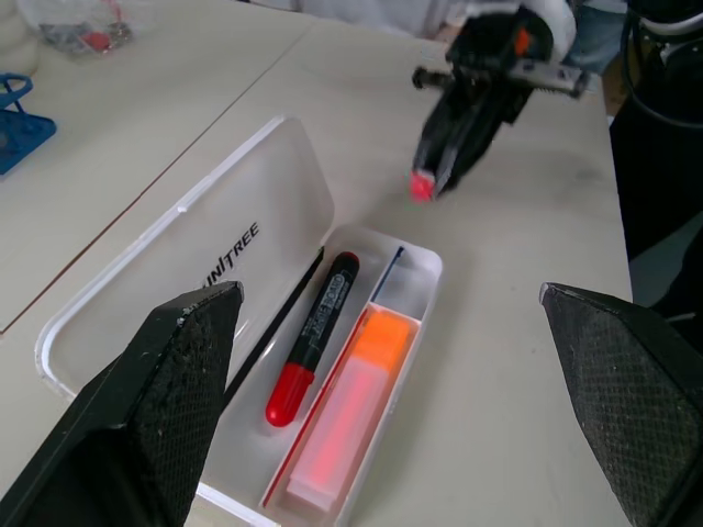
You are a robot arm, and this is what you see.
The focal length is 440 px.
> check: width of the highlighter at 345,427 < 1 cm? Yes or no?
no
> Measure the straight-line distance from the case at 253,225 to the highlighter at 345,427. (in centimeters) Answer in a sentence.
In the real scene, the case at 253,225 and the highlighter at 345,427 are separated by 12.4 cm, point to point.
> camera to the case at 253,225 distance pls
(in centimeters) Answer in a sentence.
From the viewpoint of this photo, the case at 253,225 is 25.2 cm away.
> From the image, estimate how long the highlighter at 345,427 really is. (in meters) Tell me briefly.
The estimated length of the highlighter at 345,427 is 0.114 m.
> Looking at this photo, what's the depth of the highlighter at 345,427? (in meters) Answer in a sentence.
From the lens, the highlighter at 345,427 is about 0.228 m away.
